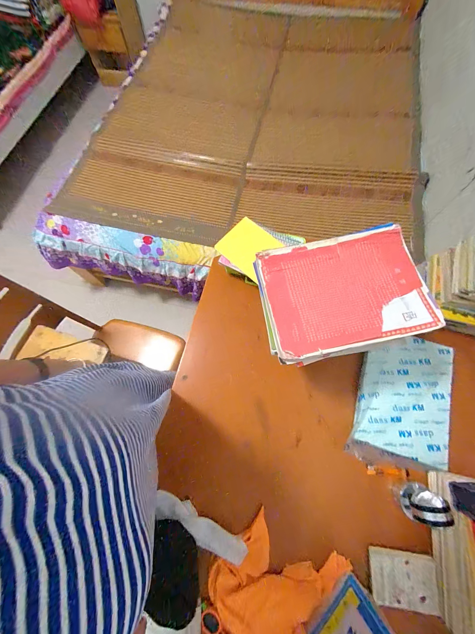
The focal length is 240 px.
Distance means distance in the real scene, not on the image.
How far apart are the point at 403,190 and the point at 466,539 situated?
124.6 cm

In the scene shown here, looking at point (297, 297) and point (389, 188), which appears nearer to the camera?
point (297, 297)

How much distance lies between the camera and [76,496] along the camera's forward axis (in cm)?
19.4

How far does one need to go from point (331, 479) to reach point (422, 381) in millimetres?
327

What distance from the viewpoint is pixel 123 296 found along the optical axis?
1.494m

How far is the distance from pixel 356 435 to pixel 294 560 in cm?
28.7

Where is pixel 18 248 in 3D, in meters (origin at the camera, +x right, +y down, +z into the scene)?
(-1.464, -0.460, 1.605)

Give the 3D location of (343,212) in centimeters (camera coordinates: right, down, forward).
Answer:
(54.5, -53.9, 123.7)

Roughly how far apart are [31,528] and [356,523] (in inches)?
24.44

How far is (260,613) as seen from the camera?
471mm

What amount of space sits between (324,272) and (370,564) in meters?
0.603

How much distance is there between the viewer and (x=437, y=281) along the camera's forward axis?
61.7cm

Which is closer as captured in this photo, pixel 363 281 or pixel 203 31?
pixel 363 281

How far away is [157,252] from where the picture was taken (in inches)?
42.42

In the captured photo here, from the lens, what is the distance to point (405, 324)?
0.418 meters

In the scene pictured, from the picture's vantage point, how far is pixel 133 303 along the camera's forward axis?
58.97 inches

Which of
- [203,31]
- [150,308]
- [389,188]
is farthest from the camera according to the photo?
[150,308]

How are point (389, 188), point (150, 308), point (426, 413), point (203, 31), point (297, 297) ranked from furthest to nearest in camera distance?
point (150, 308), point (389, 188), point (203, 31), point (426, 413), point (297, 297)

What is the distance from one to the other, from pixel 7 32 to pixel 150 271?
172.6 centimetres

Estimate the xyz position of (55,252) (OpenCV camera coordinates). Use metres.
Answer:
(-0.858, -0.303, 1.131)

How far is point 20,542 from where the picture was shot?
6.09 inches

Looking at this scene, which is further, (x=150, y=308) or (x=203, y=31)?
(x=150, y=308)

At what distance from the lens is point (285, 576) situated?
49.0 centimetres
